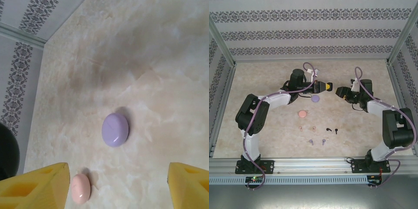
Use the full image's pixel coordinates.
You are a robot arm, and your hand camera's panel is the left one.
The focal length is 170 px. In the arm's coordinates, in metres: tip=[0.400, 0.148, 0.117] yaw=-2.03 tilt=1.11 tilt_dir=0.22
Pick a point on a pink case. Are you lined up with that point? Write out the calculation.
Pink case: pixel (81, 188)
Spot straight below the gripper: (207, 167)
Offset right in the image ~ -0.207 m
Offset up in the image ~ -0.037 m
Image right, in the arm's axes = (cos(yaw), sin(yaw)) = (cos(-2.03), sin(-2.03)) = (-0.443, -0.896)
Image up, in the arm's axes = (-sin(yaw), cos(yaw)) = (0.896, -0.443)
Move = offset right * image right + offset up * image up = -0.207 * (-0.443, -0.896) + (-0.037) * (0.896, -0.443) = (0.059, 0.202) m
Goal = tip + move = (0.400, 0.148) + (0.059, 0.202) = (0.459, 0.350) m
Distance to move = sqrt(0.059**2 + 0.202**2) = 0.210 m
Lined up (within 0.02 m)? 0.210 >= 0.02, so no
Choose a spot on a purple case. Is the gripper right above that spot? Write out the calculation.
Purple case: pixel (114, 129)
Spot straight below the gripper: (207, 167)
Offset right in the image ~ -0.108 m
Offset up in the image ~ 0.049 m
Image right, in the arm's axes = (cos(yaw), sin(yaw)) = (cos(-2.03), sin(-2.03)) = (-0.443, -0.896)
Image up, in the arm's axes = (-sin(yaw), cos(yaw)) = (0.896, -0.443)
Move = offset right * image right + offset up * image up = -0.108 * (-0.443, -0.896) + 0.049 * (0.896, -0.443) = (0.092, 0.075) m
Goal = tip + move = (0.400, 0.148) + (0.092, 0.075) = (0.492, 0.223) m
Distance to move = sqrt(0.092**2 + 0.075**2) = 0.119 m
Lined up (within 0.02 m)? 0.119 >= 0.02, so no
